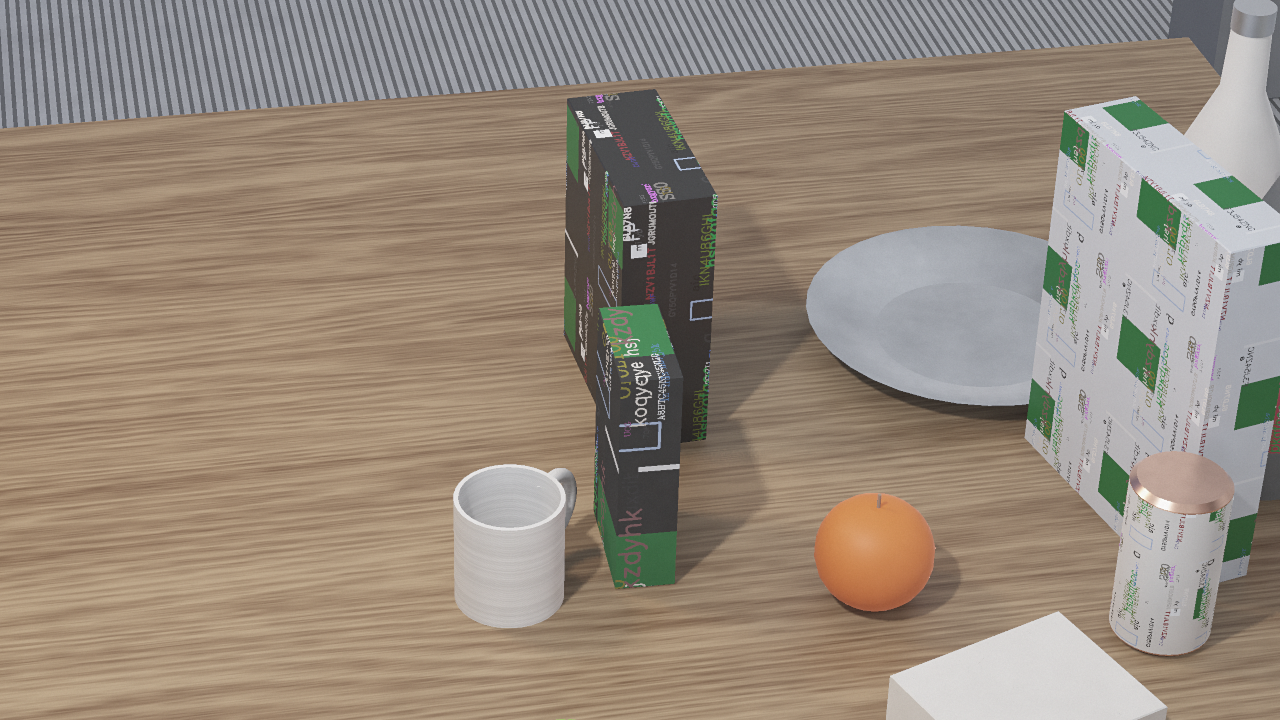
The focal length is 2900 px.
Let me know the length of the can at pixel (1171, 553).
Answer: 0.13 meters
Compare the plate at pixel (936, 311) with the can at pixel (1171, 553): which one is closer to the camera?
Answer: The can
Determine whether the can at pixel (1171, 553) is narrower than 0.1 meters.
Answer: Yes
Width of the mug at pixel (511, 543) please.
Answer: 0.07 meters
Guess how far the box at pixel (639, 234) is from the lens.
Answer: 1.96 meters
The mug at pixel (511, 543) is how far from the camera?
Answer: 1.85 meters
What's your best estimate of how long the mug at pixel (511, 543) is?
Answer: 0.11 meters
